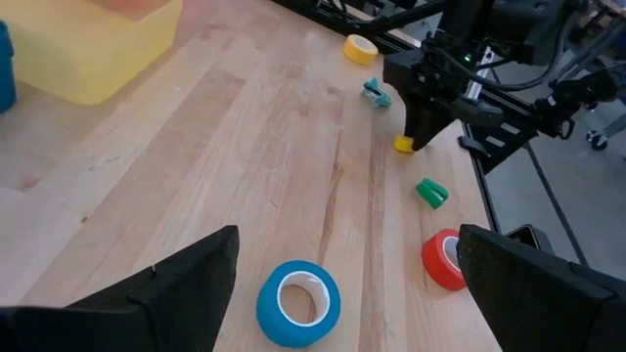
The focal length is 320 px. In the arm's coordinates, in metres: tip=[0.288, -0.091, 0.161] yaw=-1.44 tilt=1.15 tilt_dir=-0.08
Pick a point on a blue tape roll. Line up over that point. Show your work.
Blue tape roll: pixel (291, 333)
Where the gripper would land: below the image
Error right in the image ≈ 0.033 m
Error up in the image ≈ 0.012 m
Image right, in the arm's axes = (cos(yaw), sin(yaw)) = (cos(-1.44), sin(-1.44)) = (0.130, -0.991)
Image up, in the arm's axes = (-sin(yaw), cos(yaw)) = (0.991, 0.130)
Move = error right × image right + error up × image up = 0.033 × (0.130, -0.991) + 0.012 × (0.991, 0.130) = (0.016, -0.031) m
Target = tip + move = (0.288, -0.091) + (0.016, -0.031) = (0.304, -0.122) m
Length of the move = √(0.016² + (-0.031)²) = 0.035 m
Lined up before moving (within 0.02 m)? 0.035 ≥ 0.02, so no
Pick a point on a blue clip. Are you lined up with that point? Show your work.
Blue clip: pixel (373, 91)
Where the gripper would land: below the image
Error right in the image ≈ 0.147 m
Error up in the image ≈ 0.387 m
Image right, in the arm's axes = (cos(yaw), sin(yaw)) = (cos(-1.44), sin(-1.44)) = (0.130, -0.991)
Image up, in the arm's axes = (-sin(yaw), cos(yaw)) = (0.991, 0.130)
Move = error right × image right + error up × image up = 0.147 × (0.130, -0.991) + 0.387 × (0.991, 0.130) = (0.403, -0.095) m
Target = tip + move = (0.288, -0.091) + (0.403, -0.095) = (0.691, -0.186) m
Length of the move = √(0.403² + (-0.095)²) = 0.414 m
Lined up (within 0.02 m)? 0.414 ≥ 0.02, so no
